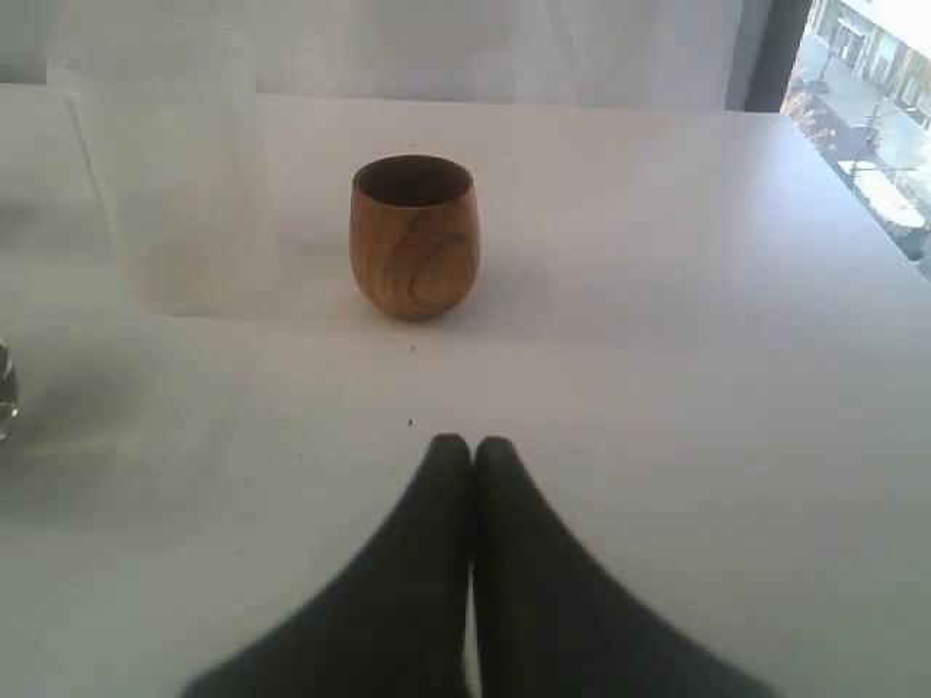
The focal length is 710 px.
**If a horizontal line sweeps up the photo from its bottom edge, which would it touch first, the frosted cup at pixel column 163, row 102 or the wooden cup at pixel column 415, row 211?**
the wooden cup

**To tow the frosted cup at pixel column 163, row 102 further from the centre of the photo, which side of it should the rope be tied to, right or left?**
left

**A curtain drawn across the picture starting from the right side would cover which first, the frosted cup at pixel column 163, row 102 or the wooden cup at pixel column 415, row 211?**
the wooden cup

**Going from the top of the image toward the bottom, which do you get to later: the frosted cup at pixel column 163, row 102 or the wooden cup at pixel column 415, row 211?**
the wooden cup

